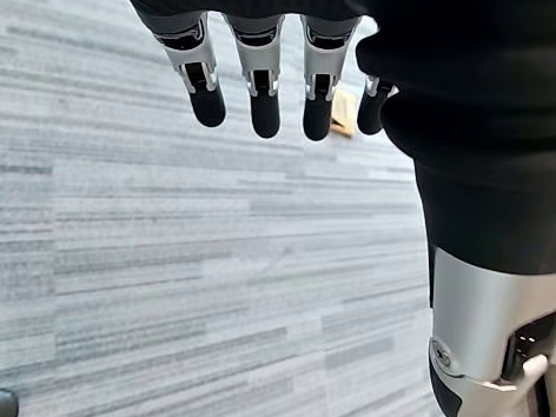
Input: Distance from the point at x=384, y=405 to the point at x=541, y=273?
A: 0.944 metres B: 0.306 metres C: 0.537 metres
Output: A: 0.944 metres
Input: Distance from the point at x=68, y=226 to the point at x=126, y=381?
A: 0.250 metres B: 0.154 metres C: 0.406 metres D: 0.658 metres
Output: A: 0.250 metres
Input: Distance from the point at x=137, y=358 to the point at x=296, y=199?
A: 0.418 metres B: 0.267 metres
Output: A: 0.418 metres
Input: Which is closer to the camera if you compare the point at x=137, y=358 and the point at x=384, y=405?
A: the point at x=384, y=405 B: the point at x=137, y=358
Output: B: the point at x=137, y=358
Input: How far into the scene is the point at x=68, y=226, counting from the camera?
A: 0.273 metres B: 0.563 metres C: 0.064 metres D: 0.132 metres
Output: B: 0.563 metres
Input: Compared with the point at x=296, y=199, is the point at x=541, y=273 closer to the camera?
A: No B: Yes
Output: B: Yes
